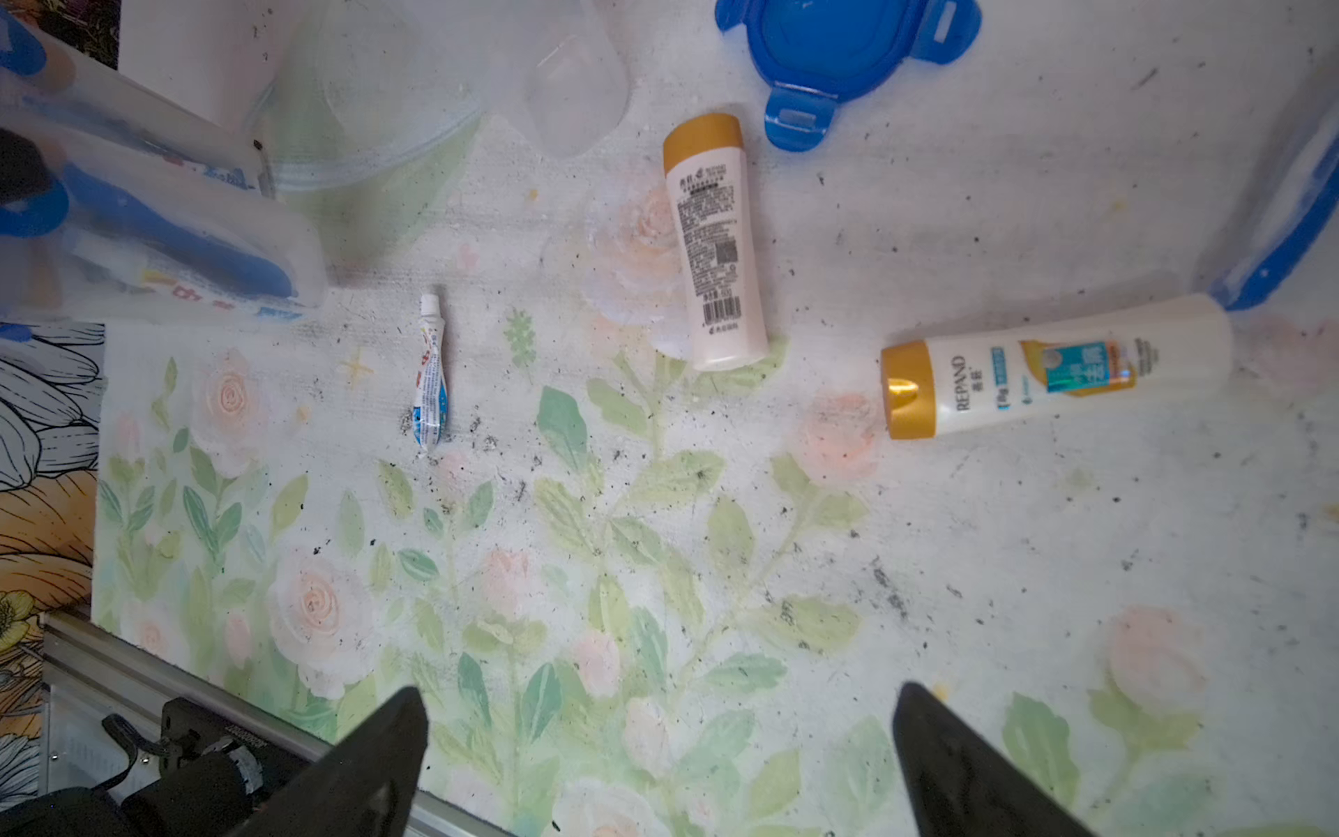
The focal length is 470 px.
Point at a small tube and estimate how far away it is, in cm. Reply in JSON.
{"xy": [429, 369], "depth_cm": 30.5}
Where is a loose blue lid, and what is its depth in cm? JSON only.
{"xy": [848, 42], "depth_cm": 23.4}
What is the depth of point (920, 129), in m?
0.233
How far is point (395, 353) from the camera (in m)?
0.334
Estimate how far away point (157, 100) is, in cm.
30.8
